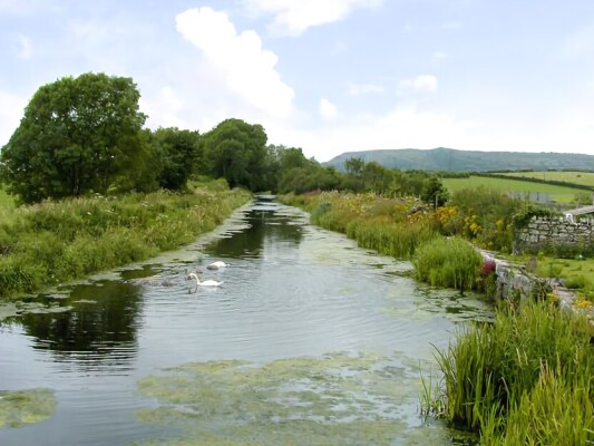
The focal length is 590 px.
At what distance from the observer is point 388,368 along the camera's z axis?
27.0ft

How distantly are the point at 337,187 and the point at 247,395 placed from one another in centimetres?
5946

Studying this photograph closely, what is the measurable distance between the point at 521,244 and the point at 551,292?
6141 mm

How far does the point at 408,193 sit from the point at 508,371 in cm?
4193

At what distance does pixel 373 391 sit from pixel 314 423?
126 centimetres

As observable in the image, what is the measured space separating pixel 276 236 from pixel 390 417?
20926mm

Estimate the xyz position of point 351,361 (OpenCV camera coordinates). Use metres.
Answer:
(0.78, 1.99, 8.50)

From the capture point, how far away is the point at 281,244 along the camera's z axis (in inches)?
940

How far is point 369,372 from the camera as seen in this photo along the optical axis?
8013 millimetres

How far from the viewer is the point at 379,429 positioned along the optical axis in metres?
6.19

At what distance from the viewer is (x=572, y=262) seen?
14203mm

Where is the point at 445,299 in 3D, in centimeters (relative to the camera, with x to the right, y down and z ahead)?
(323, 166, 1291)

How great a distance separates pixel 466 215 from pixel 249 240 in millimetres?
9641

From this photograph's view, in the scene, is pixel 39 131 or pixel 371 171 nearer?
pixel 39 131

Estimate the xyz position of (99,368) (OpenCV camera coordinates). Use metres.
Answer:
(-2.64, 1.95, 7.90)

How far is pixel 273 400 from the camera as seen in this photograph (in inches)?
274

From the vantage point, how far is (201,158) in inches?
1903

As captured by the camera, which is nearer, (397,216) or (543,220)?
(543,220)

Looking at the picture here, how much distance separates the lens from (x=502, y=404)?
6.57 m

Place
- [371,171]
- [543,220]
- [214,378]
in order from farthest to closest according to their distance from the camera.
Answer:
[371,171], [543,220], [214,378]

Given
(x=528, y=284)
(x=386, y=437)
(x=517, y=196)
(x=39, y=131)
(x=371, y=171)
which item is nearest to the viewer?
(x=386, y=437)

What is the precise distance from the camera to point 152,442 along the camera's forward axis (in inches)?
228

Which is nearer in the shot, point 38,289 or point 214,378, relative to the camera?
point 214,378
